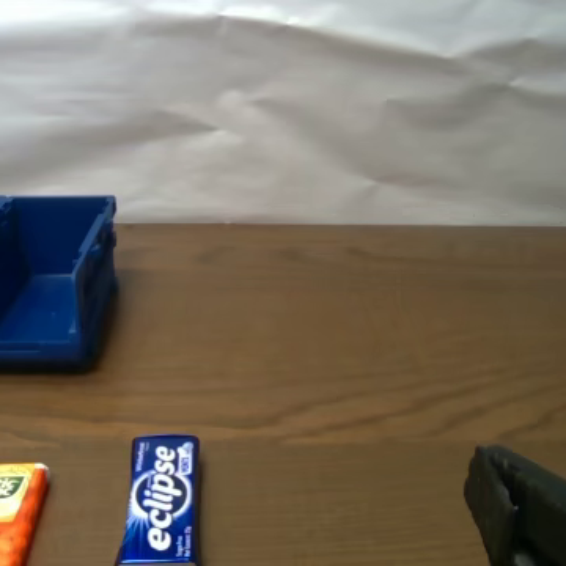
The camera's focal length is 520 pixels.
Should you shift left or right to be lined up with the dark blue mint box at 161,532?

Left

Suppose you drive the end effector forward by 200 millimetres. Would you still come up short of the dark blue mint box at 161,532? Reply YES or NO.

NO

